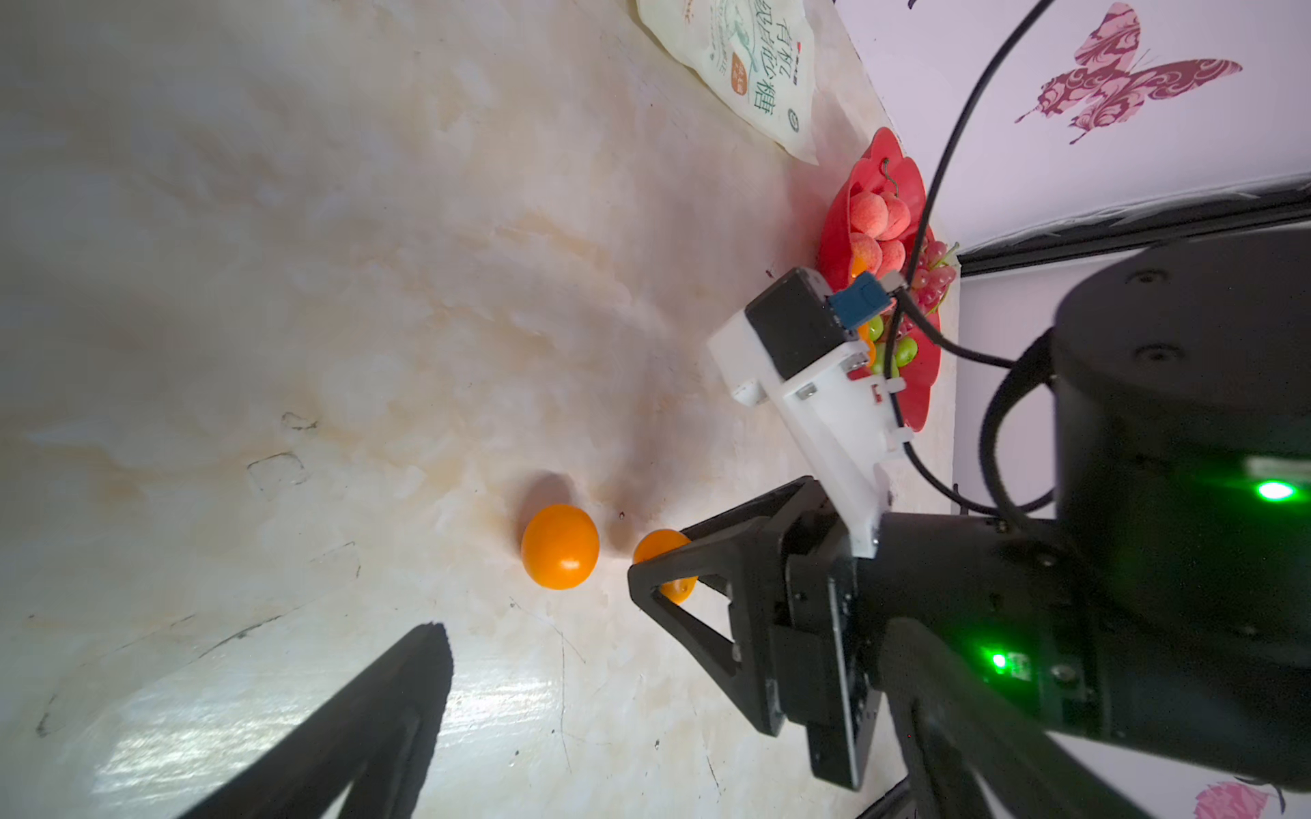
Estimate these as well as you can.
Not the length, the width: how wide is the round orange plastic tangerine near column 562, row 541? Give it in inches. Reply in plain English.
roughly 1.2 inches

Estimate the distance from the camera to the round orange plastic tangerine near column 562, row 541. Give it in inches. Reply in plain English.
The camera is 7.3 inches from the round orange plastic tangerine near column 562, row 541.

